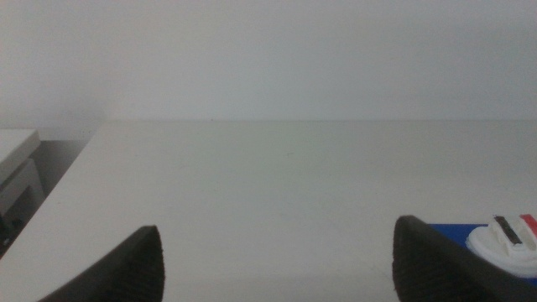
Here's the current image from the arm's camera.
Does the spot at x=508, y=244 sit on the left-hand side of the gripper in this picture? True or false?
false

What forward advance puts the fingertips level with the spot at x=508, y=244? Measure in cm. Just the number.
20.2

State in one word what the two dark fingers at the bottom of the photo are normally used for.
Gripping

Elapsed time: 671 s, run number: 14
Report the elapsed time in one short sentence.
The elapsed time is 671 s.

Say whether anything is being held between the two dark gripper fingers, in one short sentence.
No, nothing is held between the gripper fingers.

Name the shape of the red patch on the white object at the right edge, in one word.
Rectangle

